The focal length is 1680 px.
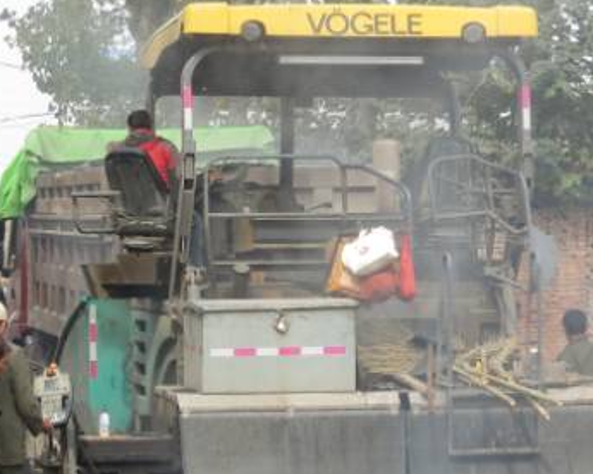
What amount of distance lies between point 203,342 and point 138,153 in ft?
4.87

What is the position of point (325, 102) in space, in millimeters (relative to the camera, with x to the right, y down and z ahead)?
(211, -977, 12246)

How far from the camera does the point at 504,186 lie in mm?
9595

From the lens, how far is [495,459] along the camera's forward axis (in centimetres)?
848

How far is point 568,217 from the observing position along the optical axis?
18372 mm

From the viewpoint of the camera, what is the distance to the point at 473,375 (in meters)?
8.57

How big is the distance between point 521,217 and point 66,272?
4364 mm

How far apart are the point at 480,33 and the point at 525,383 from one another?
1.96 metres

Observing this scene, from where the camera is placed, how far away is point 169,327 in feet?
30.8

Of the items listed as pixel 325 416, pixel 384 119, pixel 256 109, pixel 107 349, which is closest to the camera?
pixel 325 416

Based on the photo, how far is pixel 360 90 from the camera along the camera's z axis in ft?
33.4

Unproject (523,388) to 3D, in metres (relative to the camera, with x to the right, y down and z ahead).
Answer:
(1.14, 0.77, 8.47)

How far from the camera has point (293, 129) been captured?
33.6 ft

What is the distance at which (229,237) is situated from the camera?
924 centimetres

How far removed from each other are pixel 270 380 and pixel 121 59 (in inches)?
923

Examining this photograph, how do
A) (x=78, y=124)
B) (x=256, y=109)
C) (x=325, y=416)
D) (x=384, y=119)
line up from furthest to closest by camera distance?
(x=78, y=124)
(x=384, y=119)
(x=256, y=109)
(x=325, y=416)

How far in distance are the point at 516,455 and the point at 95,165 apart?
5326mm

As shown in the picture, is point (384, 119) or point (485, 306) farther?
point (384, 119)

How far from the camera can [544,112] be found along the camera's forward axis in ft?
60.4

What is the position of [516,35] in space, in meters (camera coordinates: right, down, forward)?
(1.21, -1.11, 9.33)

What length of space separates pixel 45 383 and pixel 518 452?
2.63 metres

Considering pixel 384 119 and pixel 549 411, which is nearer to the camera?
pixel 549 411

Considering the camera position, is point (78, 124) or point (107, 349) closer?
point (107, 349)
